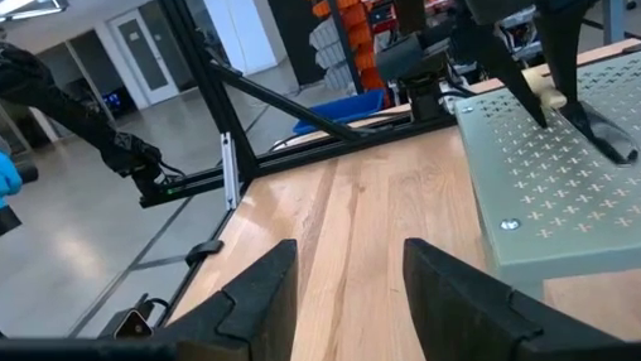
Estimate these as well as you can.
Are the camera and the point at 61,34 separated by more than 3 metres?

Yep.

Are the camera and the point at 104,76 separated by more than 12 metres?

Nope.

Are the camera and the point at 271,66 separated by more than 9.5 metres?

Nope.

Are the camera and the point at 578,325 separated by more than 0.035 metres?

Yep.

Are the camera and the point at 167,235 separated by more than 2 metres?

Yep.

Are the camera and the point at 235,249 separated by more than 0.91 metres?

Nope.

